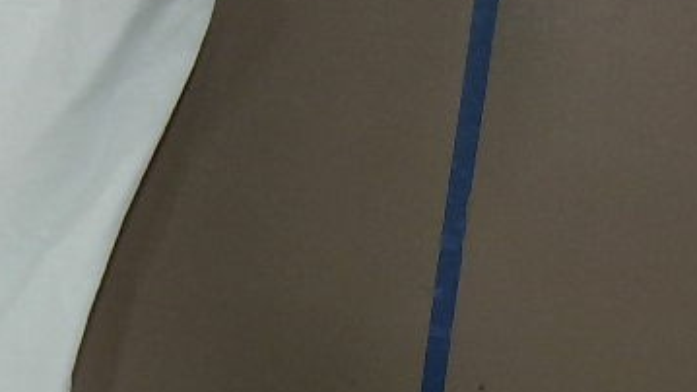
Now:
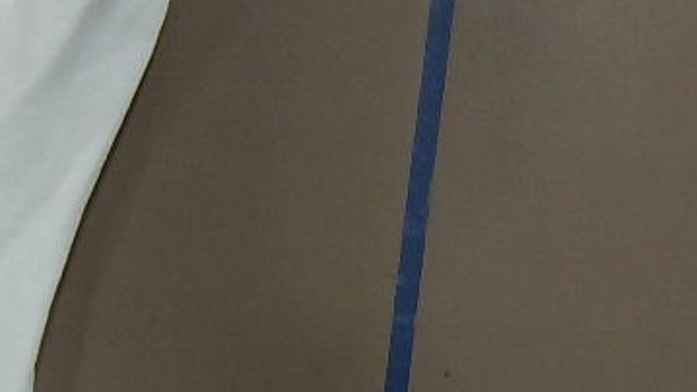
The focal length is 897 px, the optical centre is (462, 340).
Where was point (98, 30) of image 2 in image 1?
[141, 40]
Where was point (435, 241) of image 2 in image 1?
[472, 255]
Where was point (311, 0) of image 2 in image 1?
[353, 14]
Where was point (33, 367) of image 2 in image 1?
[71, 376]
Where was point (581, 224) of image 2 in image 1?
[618, 240]
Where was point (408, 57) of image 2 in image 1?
[449, 72]
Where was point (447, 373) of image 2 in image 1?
[482, 387]
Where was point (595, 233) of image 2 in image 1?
[631, 250]
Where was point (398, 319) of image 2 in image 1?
[434, 332]
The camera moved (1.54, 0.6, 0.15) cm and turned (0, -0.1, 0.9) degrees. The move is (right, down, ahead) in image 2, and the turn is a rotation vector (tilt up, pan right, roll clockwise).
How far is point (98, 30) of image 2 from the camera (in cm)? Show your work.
Match in image 1: (141, 40)
Lens distortion: small
Without the rotation = (141, 40) rotated by (0, 0.1, -0.9) degrees = (138, 45)
Disparity in x = 138 − 98 = 40 px
Pixels from centre = 138 − 462 = -324 px
Depth = (focal length × move right − pixels from centre × move ahead) / disparity = (897 × 1.54 − (-324) × 0.15) / 40 = (1381.38 − (-48.6)) / 40 = 1429.98 / 40 = 35.7 cm
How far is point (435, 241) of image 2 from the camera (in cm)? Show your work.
Match in image 1: (472, 255)
Lens distortion: small
Without the rotation = (472, 255) rotated by (0, 0.1, -0.9) degrees = (472, 255)
Disparity in x = 472 − 435 = 37 px
Pixels from centre = 472 − 462 = 10 px
Depth = (focal length × move right − pixels from centre × move ahead) / disparity = (897 × 1.54 − 10 × 0.15) / 37 = (1381.38 − 1.5) / 37 = 1379.88 / 37 = 37.3 cm
